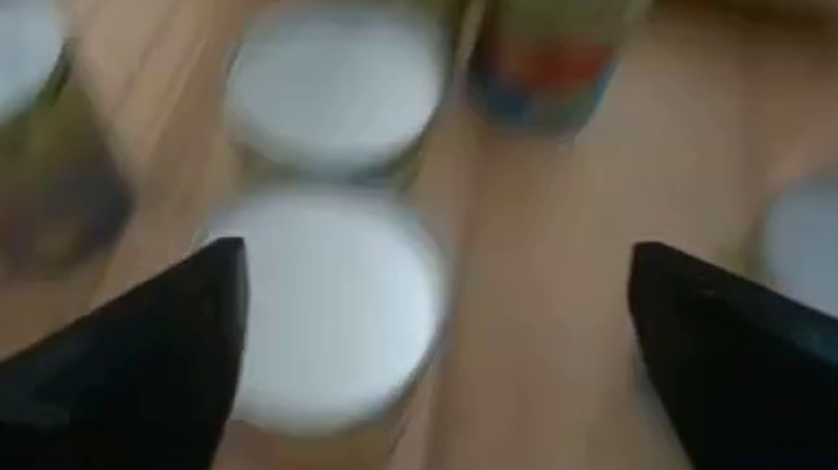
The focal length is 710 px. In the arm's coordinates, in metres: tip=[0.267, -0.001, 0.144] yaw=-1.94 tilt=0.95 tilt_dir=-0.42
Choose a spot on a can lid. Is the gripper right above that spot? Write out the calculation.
Can lid: at (347, 266)
Going straight down, the gripper lands at: (413, 400)
Offset right in the image ≈ -0.016 m
Offset up in the image ≈ 0.031 m
Image right, in the arm's axes = (cos(yaw), sin(yaw)) = (cos(-1.94), sin(-1.94)) = (-0.361, -0.933)
Image up, in the arm's axes = (-sin(yaw), cos(yaw)) = (0.933, -0.361)
Move = offset right · image right + offset up · image up = -0.016 · (-0.361, -0.933) + 0.031 · (0.933, -0.361) = (0.035, 0.004) m
New position = tip + move = (0.267, -0.001) + (0.035, 0.004) = (0.302, 0.003) m
Distance to move = √(0.035² + 0.004²) = 0.035 m
Lined up (within 0.02 m)? 0.035 ≥ 0.02, so no
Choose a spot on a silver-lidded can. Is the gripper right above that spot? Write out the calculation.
Silver-lidded can: at (336, 72)
Going straight down, the gripper lands at: (413, 400)
Offset right in the image ≈ -0.021 m
Offset up in the image ≈ 0.095 m
Image right, in the arm's axes = (cos(yaw), sin(yaw)) = (cos(-1.94), sin(-1.94)) = (-0.361, -0.933)
Image up, in the arm's axes = (-sin(yaw), cos(yaw)) = (0.933, -0.361)
Move = offset right · image right + offset up · image up = -0.021 · (-0.361, -0.933) + 0.095 · (0.933, -0.361) = (0.096, -0.015) m
New position = tip + move = (0.267, -0.001) + (0.096, -0.015) = (0.363, -0.016) m
Distance to move = √(0.096² + (-0.015)²) = 0.097 m
Lined up (within 0.02 m)? 0.097 ≥ 0.02, so no
